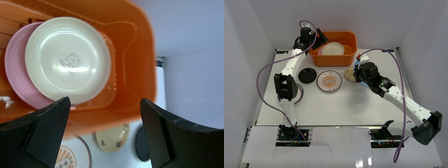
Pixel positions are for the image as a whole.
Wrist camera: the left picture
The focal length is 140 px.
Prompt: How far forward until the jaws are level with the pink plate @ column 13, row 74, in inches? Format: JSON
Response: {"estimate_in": 3.6}

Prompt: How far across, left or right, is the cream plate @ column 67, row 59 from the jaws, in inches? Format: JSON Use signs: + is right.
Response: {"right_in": -3.4}

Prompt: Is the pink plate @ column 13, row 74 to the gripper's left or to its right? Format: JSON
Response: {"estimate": "left"}

